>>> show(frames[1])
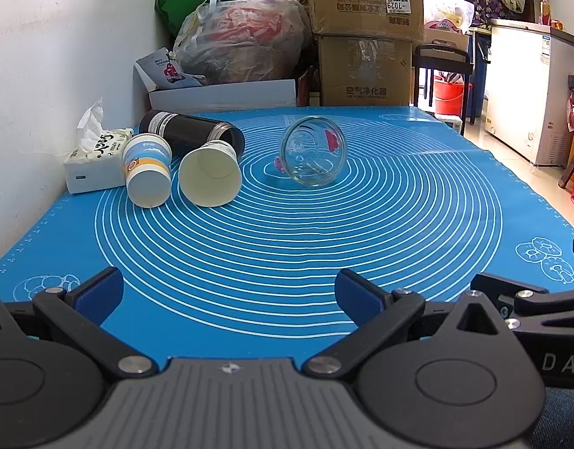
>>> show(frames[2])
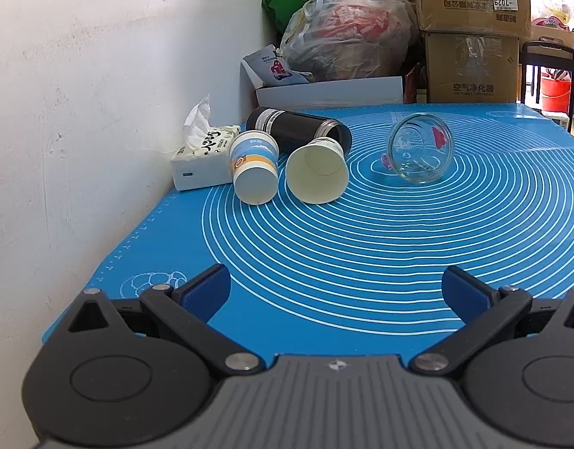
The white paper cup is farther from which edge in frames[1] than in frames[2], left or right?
right
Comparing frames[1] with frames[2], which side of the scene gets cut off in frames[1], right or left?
left
